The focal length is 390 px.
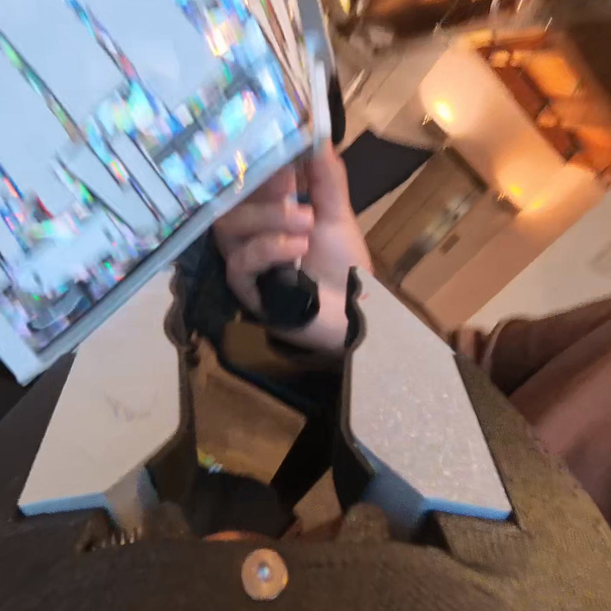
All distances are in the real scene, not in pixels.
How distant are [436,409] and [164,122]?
0.151m

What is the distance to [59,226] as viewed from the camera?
165mm

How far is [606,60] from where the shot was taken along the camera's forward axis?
3.755 m

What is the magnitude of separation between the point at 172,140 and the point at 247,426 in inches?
52.77

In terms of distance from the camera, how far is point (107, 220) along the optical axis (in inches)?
6.49

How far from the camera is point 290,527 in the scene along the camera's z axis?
1.077 feet

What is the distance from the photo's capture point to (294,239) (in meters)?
0.213

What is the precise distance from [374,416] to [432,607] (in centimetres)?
3.2

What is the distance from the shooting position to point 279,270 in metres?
0.215

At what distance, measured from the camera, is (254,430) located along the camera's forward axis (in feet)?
4.596

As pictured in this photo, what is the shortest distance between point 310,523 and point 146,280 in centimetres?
46.3

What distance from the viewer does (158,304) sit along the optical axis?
0.104 metres

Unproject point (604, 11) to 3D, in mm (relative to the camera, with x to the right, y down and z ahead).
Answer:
(2086, -2095, 3004)

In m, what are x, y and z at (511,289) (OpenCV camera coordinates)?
(1.333, -0.109, 2.747)

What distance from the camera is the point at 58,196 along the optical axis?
6.40 inches

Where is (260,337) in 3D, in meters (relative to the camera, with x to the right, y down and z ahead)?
(-0.046, 0.030, 0.357)

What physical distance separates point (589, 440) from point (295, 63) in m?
0.230
